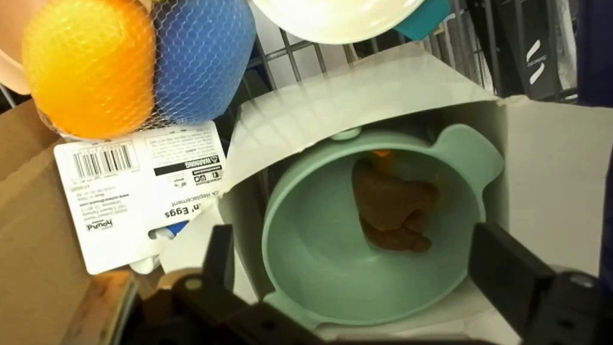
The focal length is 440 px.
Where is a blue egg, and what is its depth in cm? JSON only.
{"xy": [205, 52], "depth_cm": 24.2}
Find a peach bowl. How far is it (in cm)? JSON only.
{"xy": [3, 10], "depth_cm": 28.6}
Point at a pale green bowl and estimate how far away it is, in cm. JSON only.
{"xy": [324, 243], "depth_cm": 28.7}
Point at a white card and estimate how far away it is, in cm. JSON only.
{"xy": [122, 189], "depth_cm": 26.1}
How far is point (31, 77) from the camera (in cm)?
21.9
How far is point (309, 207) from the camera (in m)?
0.277
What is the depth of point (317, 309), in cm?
26.2
